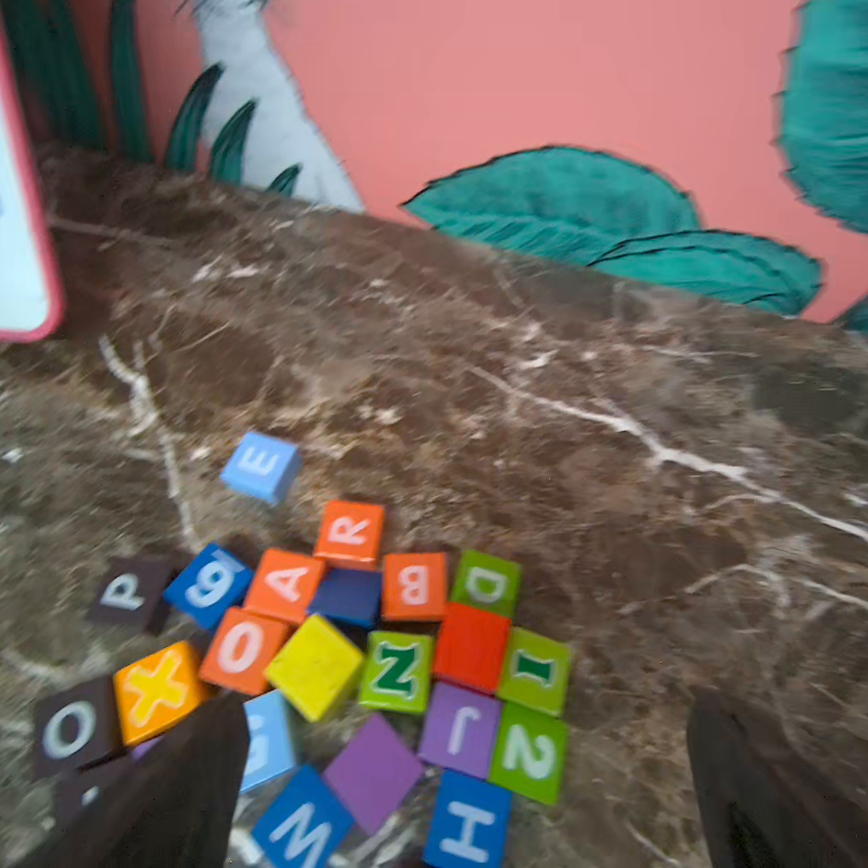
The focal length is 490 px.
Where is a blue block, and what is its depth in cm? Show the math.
Location: (265, 462)
Edge pixels: (234, 453), (292, 482)
Size in pixels = √((292 - 234)² + (482 - 453)²) = 65 px
Real size ≈ 3.5 cm
Distance = focal length · real size / size in pixels = 490 · 3.5 / 65 = 26.4 cm
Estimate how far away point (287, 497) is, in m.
0.274
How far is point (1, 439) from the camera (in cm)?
27.8
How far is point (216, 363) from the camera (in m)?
0.314
